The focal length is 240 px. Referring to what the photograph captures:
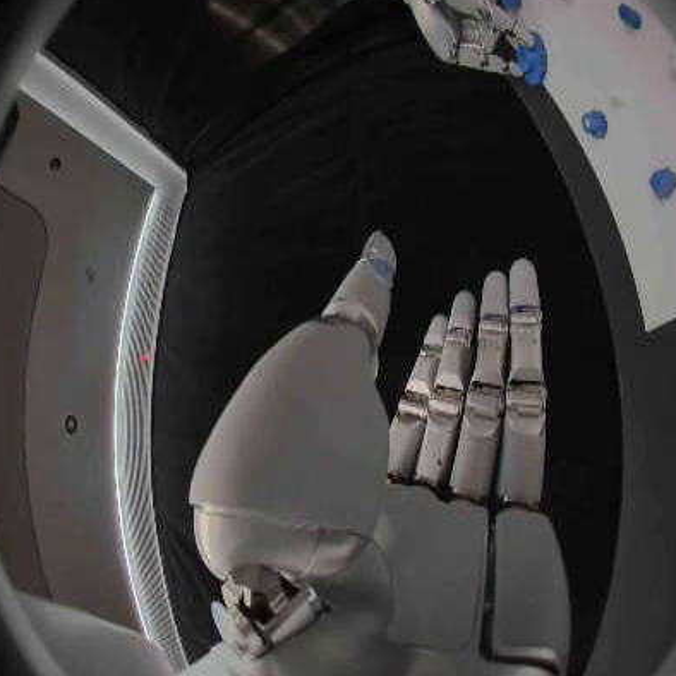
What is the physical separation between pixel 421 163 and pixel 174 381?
1.057 metres

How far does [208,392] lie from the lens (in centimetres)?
70.4

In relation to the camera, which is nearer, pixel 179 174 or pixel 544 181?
pixel 544 181

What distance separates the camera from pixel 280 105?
3.232 feet

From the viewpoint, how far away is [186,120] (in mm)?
889

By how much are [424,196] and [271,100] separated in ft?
3.420

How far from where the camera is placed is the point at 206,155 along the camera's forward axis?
111.0 cm

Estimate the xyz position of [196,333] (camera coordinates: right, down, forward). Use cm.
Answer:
(-53.6, -1.5, 79.1)

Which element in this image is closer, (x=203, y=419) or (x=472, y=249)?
(x=472, y=249)

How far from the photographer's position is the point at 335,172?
0.691 m

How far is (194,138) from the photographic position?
0.998 metres

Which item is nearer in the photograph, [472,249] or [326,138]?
[472,249]

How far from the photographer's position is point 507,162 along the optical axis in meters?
0.451

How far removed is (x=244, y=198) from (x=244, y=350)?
0.544 meters

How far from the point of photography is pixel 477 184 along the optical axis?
47.7 centimetres

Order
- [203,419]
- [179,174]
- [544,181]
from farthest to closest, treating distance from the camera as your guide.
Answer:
[179,174] > [203,419] > [544,181]

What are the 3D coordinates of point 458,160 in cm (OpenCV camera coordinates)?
(32.5, -40.1, 51.4)

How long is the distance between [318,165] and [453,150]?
0.454 metres

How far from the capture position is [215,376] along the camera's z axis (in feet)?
2.312

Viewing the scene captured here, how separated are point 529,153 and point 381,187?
0.446 m

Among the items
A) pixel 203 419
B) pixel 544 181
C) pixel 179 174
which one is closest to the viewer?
pixel 544 181

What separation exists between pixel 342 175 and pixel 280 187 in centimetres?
25.9

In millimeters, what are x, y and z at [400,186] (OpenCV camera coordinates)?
(165, -337, 570)
